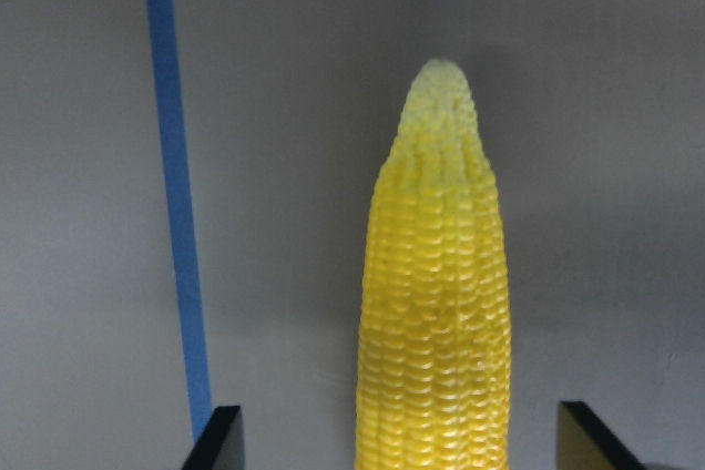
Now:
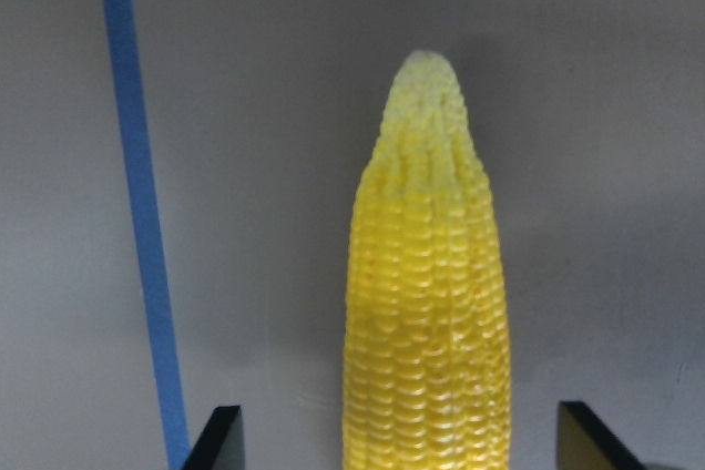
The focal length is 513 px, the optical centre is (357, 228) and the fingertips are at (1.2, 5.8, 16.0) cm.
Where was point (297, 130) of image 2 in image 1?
[321, 128]
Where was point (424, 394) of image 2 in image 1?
[431, 368]
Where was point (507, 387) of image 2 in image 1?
[507, 366]
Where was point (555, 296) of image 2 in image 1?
[555, 286]
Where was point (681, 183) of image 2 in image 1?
[673, 184]
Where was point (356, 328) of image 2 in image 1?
[371, 309]
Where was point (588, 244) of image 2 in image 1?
[586, 238]
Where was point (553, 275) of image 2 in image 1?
[553, 266]
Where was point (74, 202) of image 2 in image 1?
[115, 190]
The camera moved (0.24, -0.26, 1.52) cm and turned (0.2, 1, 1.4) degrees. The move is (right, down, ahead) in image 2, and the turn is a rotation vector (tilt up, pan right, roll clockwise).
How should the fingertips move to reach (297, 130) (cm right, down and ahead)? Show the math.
Same point in image 1: (321, 128)
Lens distortion: small, but the shift is too small to rely on once the turn is undone
Depth by eye ≈ 16.5 cm
Right of the camera = (x - centre x) * depth / focal length = (297 - 357) * 16.5 / 513 = -1.9 cm
Down from the camera = (y - centre y) * depth / focal length = (130 - 228) * 16.5 / 513 = -3.2 cm
From the fingertips = (right, down, depth) - fingertips = (-1.9, -3.2, 16.5) - (1.2, 5.8, 16.0) = (-3.1, -9.0, 0.5) cm
Would the fingertips close on that exact spot? no
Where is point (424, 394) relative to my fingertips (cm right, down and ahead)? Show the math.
Same point in image 1: (431, 368)
Lens distortion: small
Corrected for the turn = (431, 368) rotated by (-0.2, -1, -1.4) degrees = (425, 368)
Shift in y = 368 - 394 = -26 px
Pixels from centre = 368 - 228 = 140 px
Depth = (focal length * move down - pixels from centre * move ahead) / shift = (513 * (-0.26) - 140 * 1.52) / (-26) = (-133.38 - 212.8) / (-26) = -346.18 / (-26) = 13.3 cm
Right of the camera = (x - centre x) * depth / focal length = (424 - 357) * 13.3 / 513 = 1.7 cm
Down from the camera = (y - centre y) * depth / focal length = (394 - 228) * 13.3 / 513 = 4.3 cm
From the fingertips = (right, down, depth) - fingertips = (1.7, 4.3, 13.3) - (1.2, 5.8, 16.0) = (0.5, -1.5, -2.7) cm
Would the fingertips close on that exact spot? no
